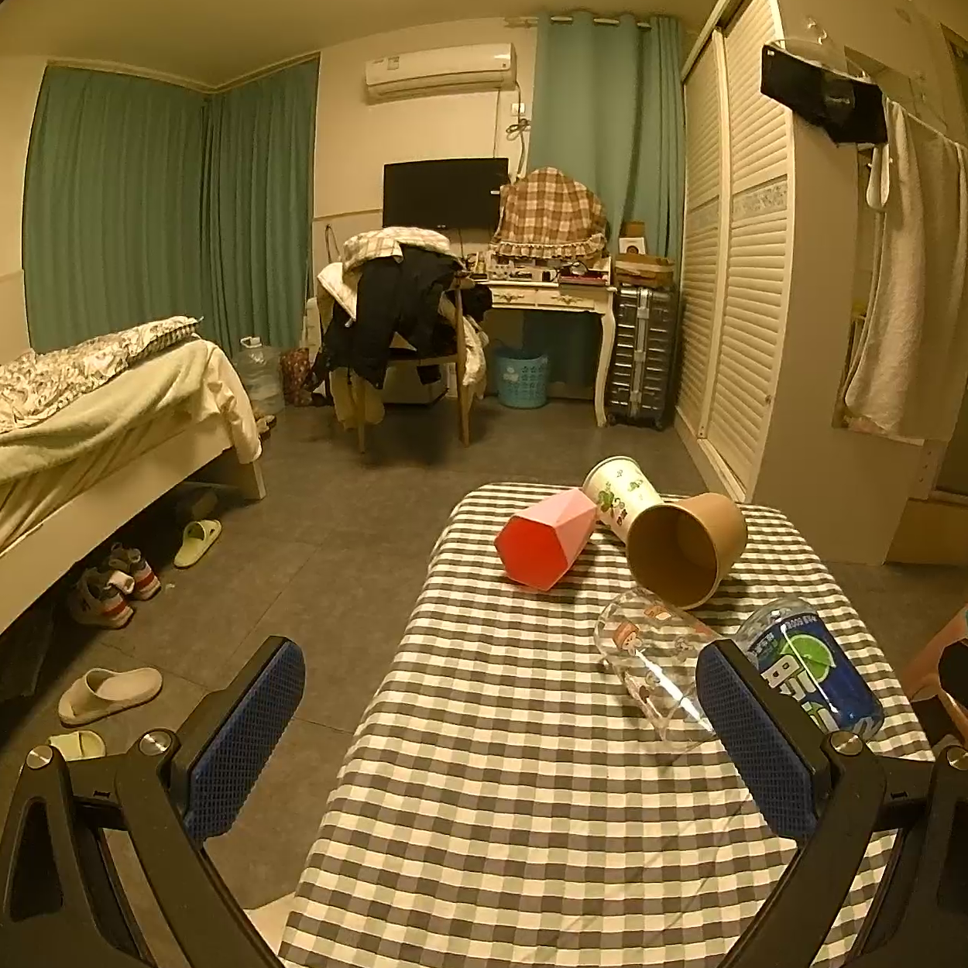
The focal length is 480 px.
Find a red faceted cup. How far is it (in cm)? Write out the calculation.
Pixel: (544, 537)
Opposite edges: (516, 512), (576, 559)
Apparent size = √((576 − 516)² + (559 − 512)²) = 76 px
Real size ≈ 6.1 cm
Distance from the camera = focal length × real size / apparent size = 480 × 6.1 / 76 = 38.5 cm
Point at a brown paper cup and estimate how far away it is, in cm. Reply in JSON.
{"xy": [684, 544], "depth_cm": 38.4}
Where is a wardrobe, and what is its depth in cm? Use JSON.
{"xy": [764, 301], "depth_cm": 123.7}
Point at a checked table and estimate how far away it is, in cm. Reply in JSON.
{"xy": [517, 789], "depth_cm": 22.9}
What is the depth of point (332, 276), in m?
1.588
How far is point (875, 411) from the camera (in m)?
1.005
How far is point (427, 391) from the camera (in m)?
2.405
